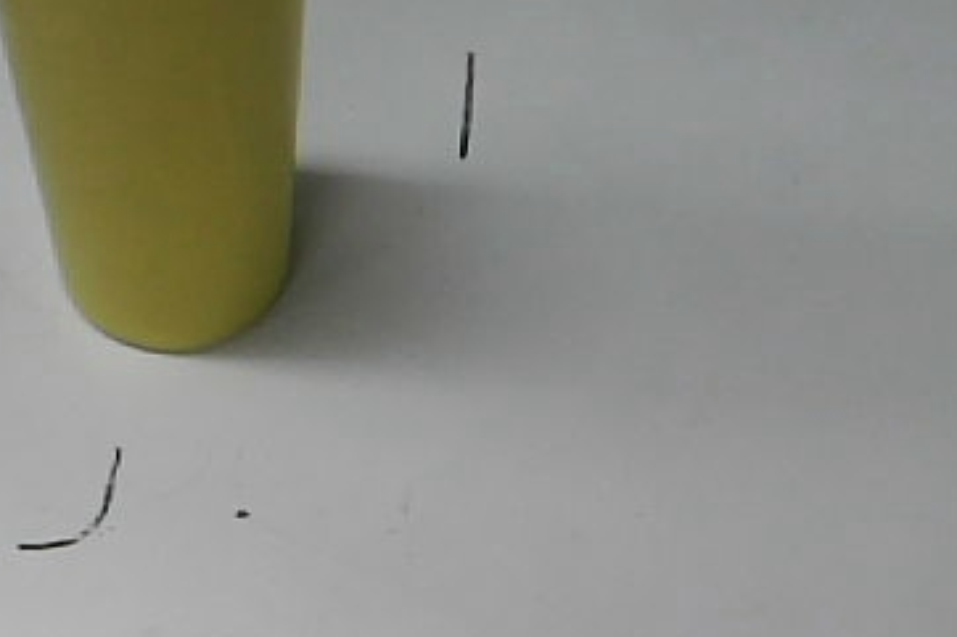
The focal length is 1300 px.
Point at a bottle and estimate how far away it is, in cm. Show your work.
Pixel: (144, 109)
Endpoints: (27, 132), (297, 132)
Span in pixels = 297 - 27 = 270 px
Physical span: about 5.9 cm
Depth = focal length * physical span / span in pixels = 1300 * 5.9 / 270 = 28.4 cm
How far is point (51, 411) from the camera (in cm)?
34.1
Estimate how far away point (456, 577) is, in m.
0.327
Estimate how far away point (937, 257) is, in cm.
36.9
